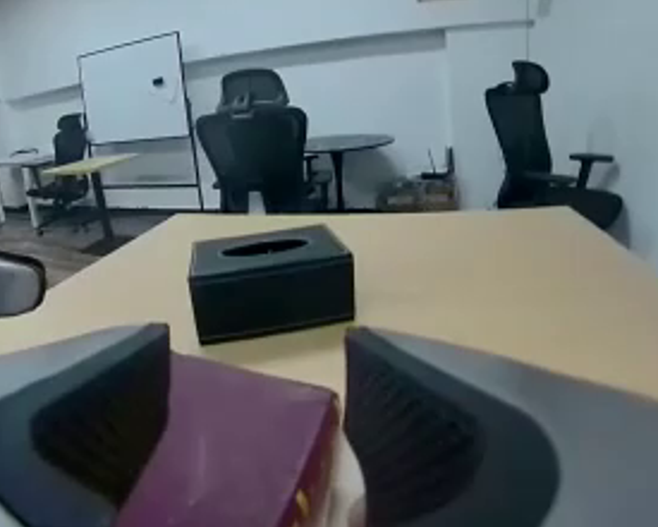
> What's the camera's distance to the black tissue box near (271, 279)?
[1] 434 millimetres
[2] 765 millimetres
[1] 434 millimetres
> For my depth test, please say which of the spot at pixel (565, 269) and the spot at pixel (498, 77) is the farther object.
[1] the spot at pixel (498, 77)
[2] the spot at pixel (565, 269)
[1] the spot at pixel (498, 77)
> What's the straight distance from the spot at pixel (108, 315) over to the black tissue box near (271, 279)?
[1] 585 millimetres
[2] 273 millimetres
[2] 273 millimetres
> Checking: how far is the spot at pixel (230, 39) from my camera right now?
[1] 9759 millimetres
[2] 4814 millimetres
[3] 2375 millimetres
[3] 2375 millimetres
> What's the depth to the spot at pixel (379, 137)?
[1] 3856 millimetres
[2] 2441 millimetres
[2] 2441 millimetres
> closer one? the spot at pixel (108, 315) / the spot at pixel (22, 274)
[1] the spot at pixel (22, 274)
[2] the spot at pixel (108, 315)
[1] the spot at pixel (22, 274)
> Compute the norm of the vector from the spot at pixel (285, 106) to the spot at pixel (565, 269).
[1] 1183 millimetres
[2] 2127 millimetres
[1] 1183 millimetres
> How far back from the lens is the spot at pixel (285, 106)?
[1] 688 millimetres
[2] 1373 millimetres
[2] 1373 millimetres
